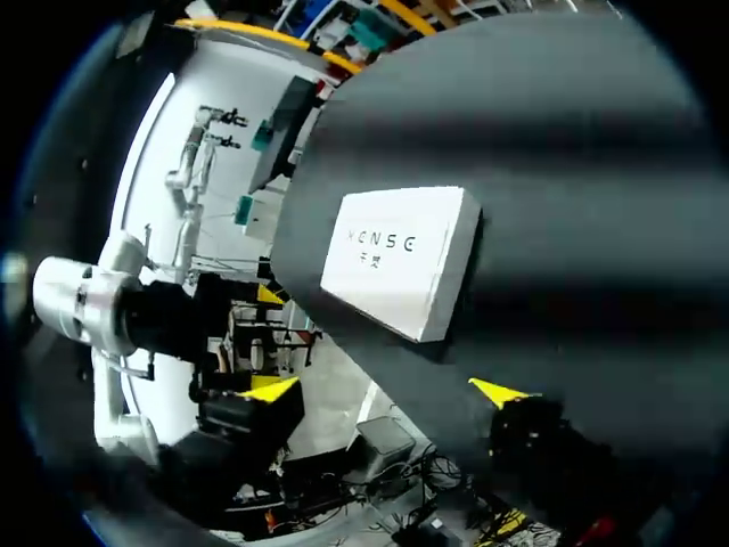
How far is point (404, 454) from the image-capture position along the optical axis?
940mm

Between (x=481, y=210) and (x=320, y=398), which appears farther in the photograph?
(x=320, y=398)

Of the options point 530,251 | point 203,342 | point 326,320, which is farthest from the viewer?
point 326,320

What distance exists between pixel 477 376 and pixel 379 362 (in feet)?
0.45

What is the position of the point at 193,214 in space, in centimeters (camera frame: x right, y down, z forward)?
(-121.0, -50.0, 112.3)

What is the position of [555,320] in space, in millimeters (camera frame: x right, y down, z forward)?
(140, 23, 154)

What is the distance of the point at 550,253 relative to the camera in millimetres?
161

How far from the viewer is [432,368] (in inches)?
9.39

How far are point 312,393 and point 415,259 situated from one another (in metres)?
2.09

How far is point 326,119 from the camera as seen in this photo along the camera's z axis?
0.60 metres

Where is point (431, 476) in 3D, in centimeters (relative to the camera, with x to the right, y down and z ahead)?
(22.9, 84.3, 83.6)

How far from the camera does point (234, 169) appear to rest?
87.67 inches

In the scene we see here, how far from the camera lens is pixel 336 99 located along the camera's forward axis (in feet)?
1.91

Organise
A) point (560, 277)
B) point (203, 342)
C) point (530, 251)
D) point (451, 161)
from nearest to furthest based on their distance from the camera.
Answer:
point (560, 277)
point (530, 251)
point (203, 342)
point (451, 161)

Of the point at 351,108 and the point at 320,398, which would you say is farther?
the point at 320,398

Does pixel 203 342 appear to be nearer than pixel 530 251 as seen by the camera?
No

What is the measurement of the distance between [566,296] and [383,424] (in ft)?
3.64

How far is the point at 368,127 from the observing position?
1.307ft

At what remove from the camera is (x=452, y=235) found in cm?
19.5

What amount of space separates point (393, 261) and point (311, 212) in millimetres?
373

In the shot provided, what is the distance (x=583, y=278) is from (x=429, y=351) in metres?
0.17

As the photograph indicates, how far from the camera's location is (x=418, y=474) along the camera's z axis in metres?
0.87

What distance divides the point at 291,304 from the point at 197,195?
4.546ft
